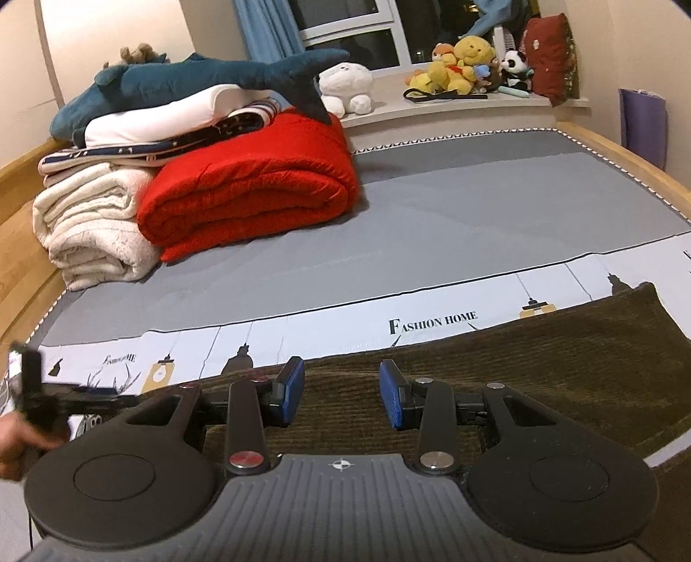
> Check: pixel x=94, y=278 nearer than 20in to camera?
no
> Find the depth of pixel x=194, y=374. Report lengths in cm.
47.1
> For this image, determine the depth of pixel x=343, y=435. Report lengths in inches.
13.0
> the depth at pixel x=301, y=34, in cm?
148.8
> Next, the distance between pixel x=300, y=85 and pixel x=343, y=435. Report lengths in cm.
78.5
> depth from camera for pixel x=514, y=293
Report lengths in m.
0.432
